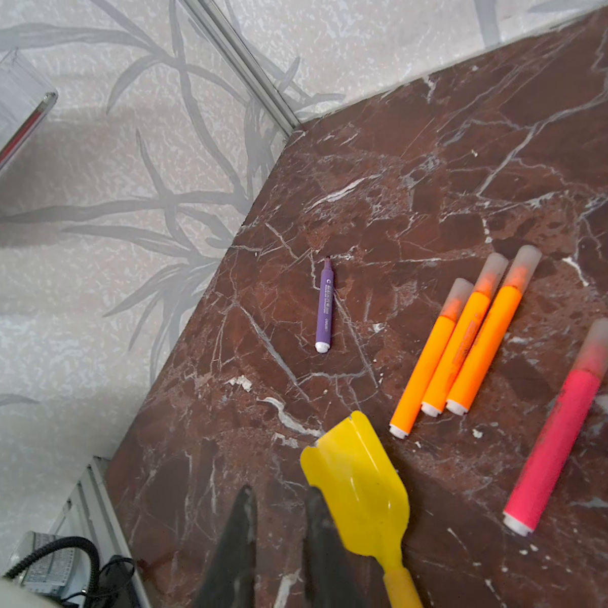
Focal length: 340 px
[request] Suppose the image is a map with north at the top. Is the yellow toy shovel north of the translucent pen cap near (529, 254)?
[reply] no
[request] A caption banner slides in from one edge of the photo. From which edge, bottom or top, must it come to cover the yellow toy shovel before the translucent pen cap near (529, 254)?
[reply] bottom
[request] Suppose wrapping paper unrolled sideways across the frame reached the purple pen near (323, 334) first and the translucent pen cap near (529, 254) second. Which edge, left or right, did it start at?
[reply] left
[request] From the viewpoint of someone standing in front of the camera but facing away from the lens, on which side, left or right, does the yellow toy shovel sit relative to the pink pen near (559, 433)?
[reply] left
[request] Moving a pointer leftward across the image, is the yellow toy shovel reached after the translucent pen cap near (529, 254)?
[reply] yes
[request] In the camera's view, shifting the gripper which way, right or left, would widen the sideways gap to the purple pen near (323, 334)?
[reply] left
